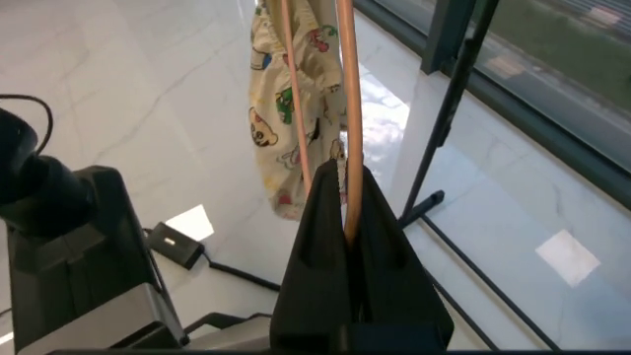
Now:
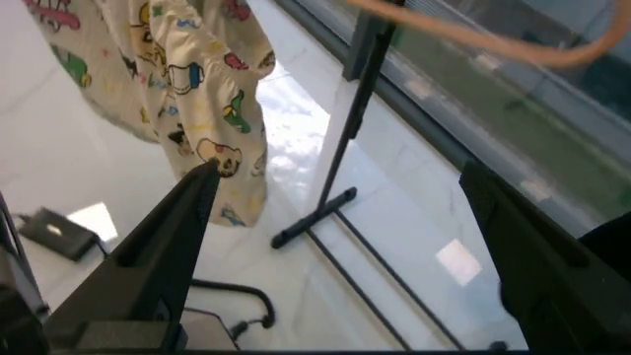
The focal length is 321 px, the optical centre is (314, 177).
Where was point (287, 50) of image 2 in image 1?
[362, 51]
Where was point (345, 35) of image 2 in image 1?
[422, 25]
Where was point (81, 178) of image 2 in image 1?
[186, 194]
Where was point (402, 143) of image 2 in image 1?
[494, 137]
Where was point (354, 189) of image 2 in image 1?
[441, 193]
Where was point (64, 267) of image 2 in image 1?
[179, 274]
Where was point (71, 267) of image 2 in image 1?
[184, 274]
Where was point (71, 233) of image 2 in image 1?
[183, 244]
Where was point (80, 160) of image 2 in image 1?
[184, 177]
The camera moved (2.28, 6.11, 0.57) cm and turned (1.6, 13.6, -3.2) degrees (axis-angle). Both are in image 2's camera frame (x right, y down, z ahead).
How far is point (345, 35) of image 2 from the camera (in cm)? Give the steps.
Same point in image 1: (422, 25)
Lens distortion: small
Corrected for the turn = (422, 25) rotated by (-1.6, -13.6, 3.2) degrees = (349, 47)
Shift in y = 47 - 35 = 12 px
Pixels from centre = 47 - 177 = -130 px
Depth = (focal length * move down - pixels from centre * move ahead) / shift = (321 * 6.11 - (-130) * 0.57) / 12 = (1961.31 - (-74.1)) / 12 = 2035.41 / 12 = 169.6 cm
